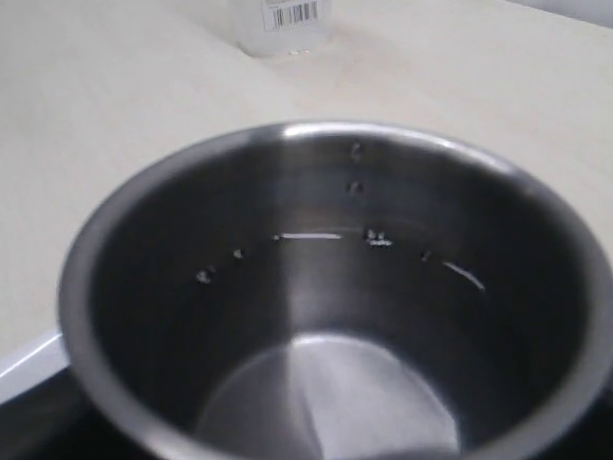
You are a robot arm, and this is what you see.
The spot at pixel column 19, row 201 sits twenty-four centimetres from the camera.
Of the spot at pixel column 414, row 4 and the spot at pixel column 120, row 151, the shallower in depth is the spot at pixel column 120, row 151.
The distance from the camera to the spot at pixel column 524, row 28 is thirty-six centimetres.
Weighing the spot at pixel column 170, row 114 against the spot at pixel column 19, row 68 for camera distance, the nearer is the spot at pixel column 170, row 114.
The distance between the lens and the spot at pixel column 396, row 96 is thirty centimetres.
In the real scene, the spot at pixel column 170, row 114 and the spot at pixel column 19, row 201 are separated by nine centimetres, point to point.
